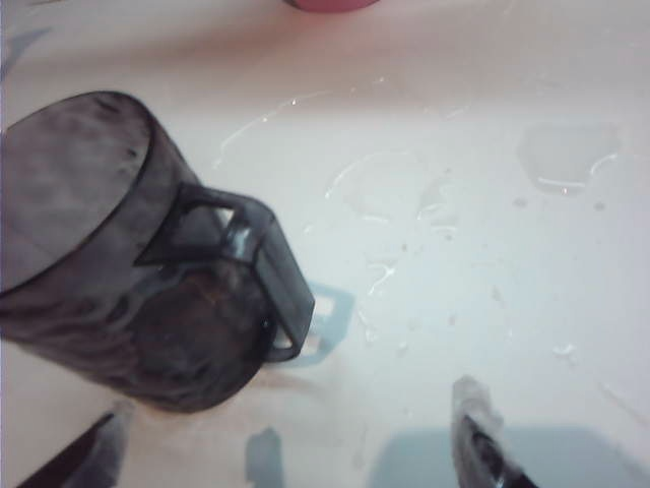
For the fingers to line up with the cup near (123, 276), the hand should shift 4.7 cm to the left.
The distance from the camera to the cup comes out to 12.3 cm.
Seen from the wrist camera, the cup sits off the gripper axis vertically, at 1.0 cm up.
